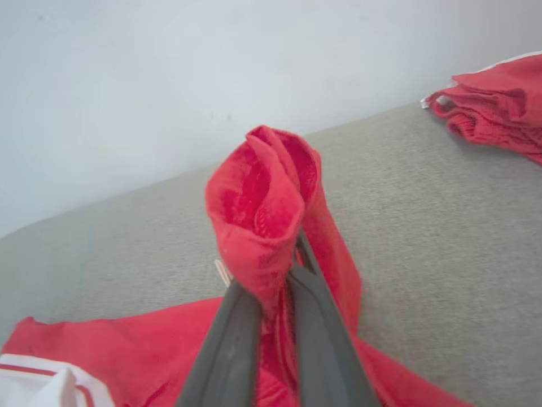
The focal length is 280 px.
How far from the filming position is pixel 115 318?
25.2 cm

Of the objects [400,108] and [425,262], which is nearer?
[425,262]

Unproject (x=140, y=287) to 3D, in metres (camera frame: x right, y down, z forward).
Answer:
(-0.126, 0.082, 0.268)

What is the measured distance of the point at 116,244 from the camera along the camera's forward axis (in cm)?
34.5

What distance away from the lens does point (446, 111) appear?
0.867 ft

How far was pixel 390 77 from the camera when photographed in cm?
43.8

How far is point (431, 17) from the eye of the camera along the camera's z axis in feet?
1.255

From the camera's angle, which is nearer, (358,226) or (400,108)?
(358,226)

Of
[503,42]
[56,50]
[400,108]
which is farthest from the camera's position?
[56,50]

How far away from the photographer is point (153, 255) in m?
0.296

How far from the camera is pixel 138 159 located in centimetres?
59.1

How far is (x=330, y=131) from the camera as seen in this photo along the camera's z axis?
1.162ft

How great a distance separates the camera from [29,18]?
0.434 metres

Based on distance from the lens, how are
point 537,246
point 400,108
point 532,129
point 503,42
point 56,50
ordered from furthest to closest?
point 56,50
point 503,42
point 400,108
point 532,129
point 537,246

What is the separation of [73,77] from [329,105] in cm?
43.6

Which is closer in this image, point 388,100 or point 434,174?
point 434,174

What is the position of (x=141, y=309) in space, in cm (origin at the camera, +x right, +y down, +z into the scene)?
(-11.7, 9.6, 24.7)

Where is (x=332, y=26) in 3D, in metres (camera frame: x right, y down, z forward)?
(0.089, -0.254, 0.405)

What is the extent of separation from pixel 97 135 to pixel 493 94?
624mm

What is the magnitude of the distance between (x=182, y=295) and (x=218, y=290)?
3.7 cm

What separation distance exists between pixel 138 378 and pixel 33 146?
0.611m

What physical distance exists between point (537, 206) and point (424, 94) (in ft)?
1.109

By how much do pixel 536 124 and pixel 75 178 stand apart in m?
0.771
